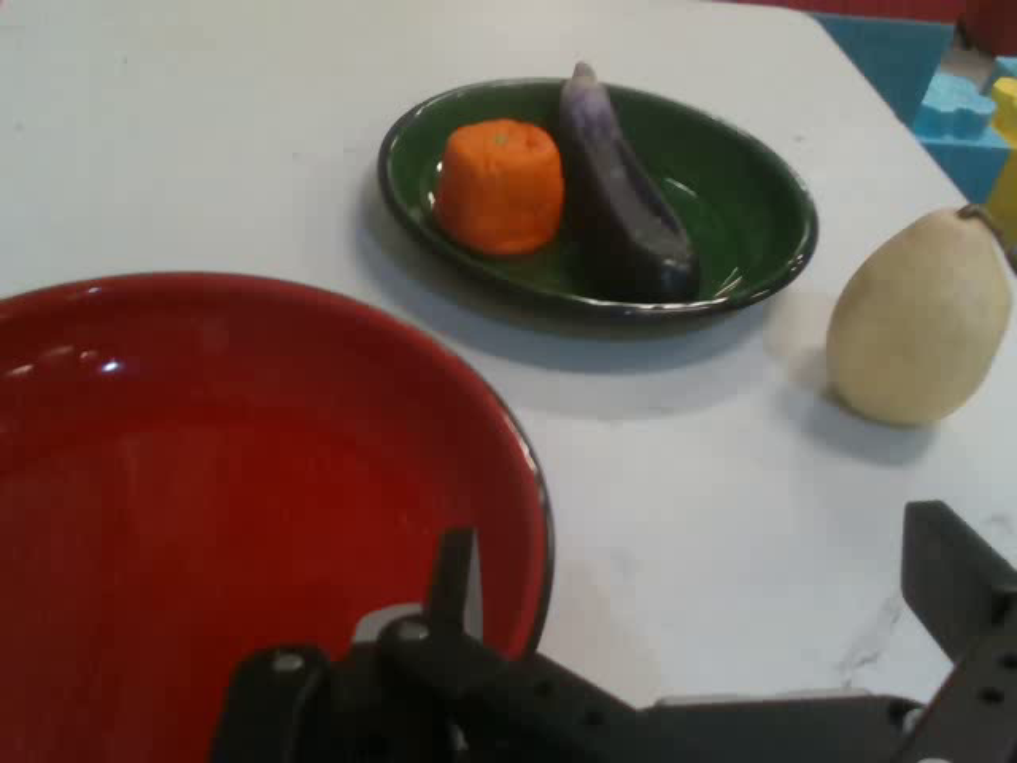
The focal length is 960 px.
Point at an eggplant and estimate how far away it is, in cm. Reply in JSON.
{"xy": [641, 258], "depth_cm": 43.6}
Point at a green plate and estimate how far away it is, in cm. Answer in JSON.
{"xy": [747, 210], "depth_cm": 52.5}
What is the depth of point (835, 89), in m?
0.690
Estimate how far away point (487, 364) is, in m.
0.421
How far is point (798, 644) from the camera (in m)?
0.334
